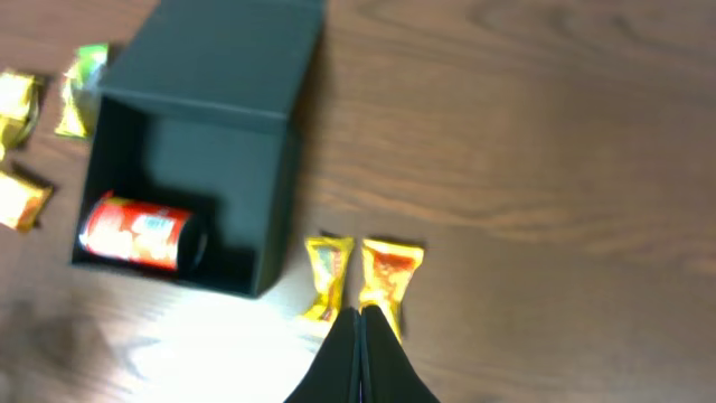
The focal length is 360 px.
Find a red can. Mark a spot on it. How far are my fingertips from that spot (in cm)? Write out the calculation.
Where the fingertips would meet: at (353, 332), depth ≈ 9.5 cm
Red can: at (140, 233), depth ≈ 37.0 cm
Ahead = object depth - fingertip depth = 37.0 - 9.5 = 27.5 cm
Right of the fingertips ≈ -22.0 cm
Down from the fingertips ≈ 0.0 cm
Distance = √(ahead² + right² + down²) = √(27.5² + (-22.0)² + 0.0²) = 35.2 cm
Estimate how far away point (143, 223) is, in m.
0.374
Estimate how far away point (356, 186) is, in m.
0.435
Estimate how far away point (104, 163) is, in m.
0.385
